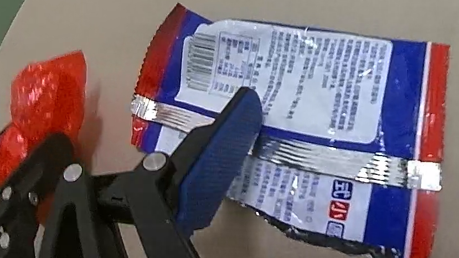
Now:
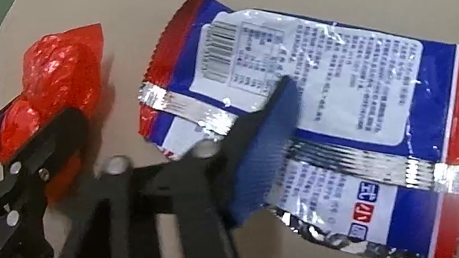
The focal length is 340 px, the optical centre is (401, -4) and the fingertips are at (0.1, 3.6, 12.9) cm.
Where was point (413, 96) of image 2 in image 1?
[384, 94]
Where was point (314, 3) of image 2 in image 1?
[292, 10]
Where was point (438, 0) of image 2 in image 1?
[410, 0]
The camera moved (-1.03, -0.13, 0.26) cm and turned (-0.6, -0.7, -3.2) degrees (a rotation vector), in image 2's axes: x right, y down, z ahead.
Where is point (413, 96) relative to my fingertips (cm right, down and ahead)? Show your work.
Same point in image 1: (384, 94)
Lens distortion: small
Corrected for the turn = (384, 94) rotated by (0.6, 0.7, 3.2) degrees = (383, 89)
Disparity in x = 383 - 413 = -30 px
Pixels from centre = 383 - 401 = -18 px
Depth = (focal length * move right - pixels from centre * move ahead) / disparity = (340 * (-1.03) - (-18) * 0.26) / (-30) = (-350.2 - (-4.68)) / (-30) = -345.52 / (-30) = 11.5 cm
Right of the camera = (x - centre x) * depth / focal length = (413 - 401) * 11.5 / 340 = 0.4 cm
Down from the camera = (y - centre y) * depth / focal length = (96 - (-4)) * 11.5 / 340 = 3.4 cm
Offset = (right, down, depth) - fingertips = (0.4, 3.4, 11.5) - (0.1, 3.6, 12.9) = (0.3, -0.2, -1.4) cm
Between the fingers? yes
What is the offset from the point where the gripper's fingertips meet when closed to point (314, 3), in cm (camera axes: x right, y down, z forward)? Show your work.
Same point in image 1: (292, 10)
Lens distortion: too large to triangulate
Depth ≈ 14.3 cm
Right of the camera = (x - centre x) * depth / focal length = (314 - 401) * 14.3 / 340 = -3.7 cm
Down from the camera = (y - centre y) * depth / focal length = (3 - (-4)) * 14.3 / 340 = 0.3 cm
Offset = (right, down, depth) - fingertips = (-3.7, 0.3, 14.3) - (0.1, 3.6, 12.9) = (-3.8, -3.3, 1.4) cm
Between the fingers? no
